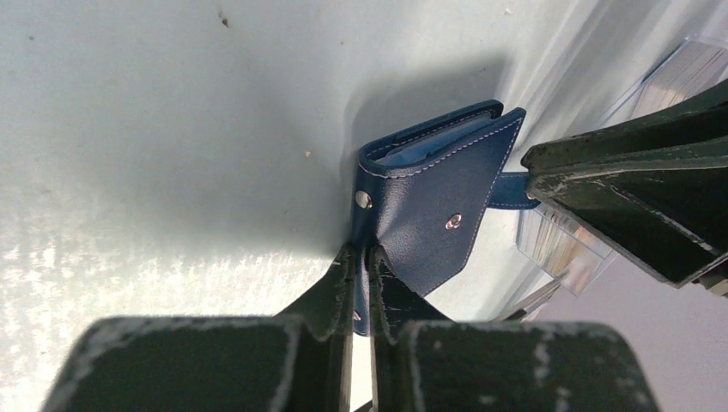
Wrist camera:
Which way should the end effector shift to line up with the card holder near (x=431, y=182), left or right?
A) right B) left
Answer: A
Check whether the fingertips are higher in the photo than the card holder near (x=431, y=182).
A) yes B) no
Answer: B
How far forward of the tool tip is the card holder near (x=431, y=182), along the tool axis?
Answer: 9mm
